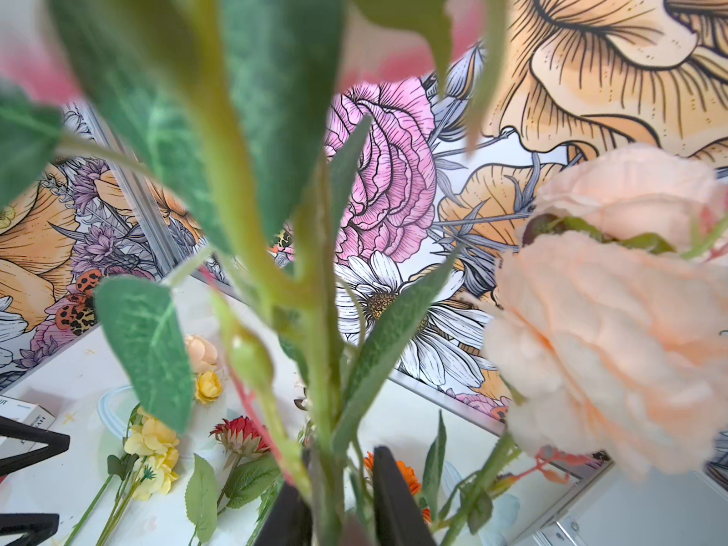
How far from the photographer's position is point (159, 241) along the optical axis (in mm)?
705

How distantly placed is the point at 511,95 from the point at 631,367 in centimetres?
25.8

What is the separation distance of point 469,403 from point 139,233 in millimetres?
776

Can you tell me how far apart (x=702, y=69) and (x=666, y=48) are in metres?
0.026

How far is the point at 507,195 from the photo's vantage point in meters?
0.320

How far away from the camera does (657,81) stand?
0.772 feet

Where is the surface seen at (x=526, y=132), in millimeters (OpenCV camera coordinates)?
(142, -115, 285)

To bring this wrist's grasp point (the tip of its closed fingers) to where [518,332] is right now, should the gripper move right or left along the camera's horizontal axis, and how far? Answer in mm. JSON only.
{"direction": "right", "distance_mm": 58}

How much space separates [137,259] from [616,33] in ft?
2.816

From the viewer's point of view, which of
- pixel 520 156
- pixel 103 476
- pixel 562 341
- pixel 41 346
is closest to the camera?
pixel 562 341

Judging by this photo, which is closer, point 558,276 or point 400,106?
point 558,276

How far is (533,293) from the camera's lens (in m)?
0.106

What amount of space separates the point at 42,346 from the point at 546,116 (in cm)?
89.3

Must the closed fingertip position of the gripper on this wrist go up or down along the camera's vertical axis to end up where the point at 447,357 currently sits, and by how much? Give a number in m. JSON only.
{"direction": "down", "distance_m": 0.071}

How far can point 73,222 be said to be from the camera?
0.565 m

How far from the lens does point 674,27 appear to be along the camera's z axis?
8.65 inches

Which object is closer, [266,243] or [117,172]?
[266,243]

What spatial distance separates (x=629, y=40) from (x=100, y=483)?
722mm

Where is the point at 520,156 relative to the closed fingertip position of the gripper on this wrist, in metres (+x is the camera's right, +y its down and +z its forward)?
(0.149, -0.153, 0.204)

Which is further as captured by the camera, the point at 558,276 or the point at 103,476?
the point at 103,476

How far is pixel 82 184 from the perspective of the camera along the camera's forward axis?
561 mm

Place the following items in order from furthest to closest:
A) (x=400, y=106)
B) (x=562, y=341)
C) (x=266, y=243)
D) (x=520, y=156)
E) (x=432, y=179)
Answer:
(x=432, y=179) > (x=400, y=106) > (x=520, y=156) > (x=562, y=341) > (x=266, y=243)

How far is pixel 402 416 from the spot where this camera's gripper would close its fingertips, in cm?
43.7

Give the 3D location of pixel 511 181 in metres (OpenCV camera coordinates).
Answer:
(0.142, -0.082, 0.312)

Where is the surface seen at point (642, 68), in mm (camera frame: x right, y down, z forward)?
(194, -133, 235)

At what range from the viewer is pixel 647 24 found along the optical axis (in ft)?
0.734

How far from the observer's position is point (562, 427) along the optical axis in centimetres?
9.6
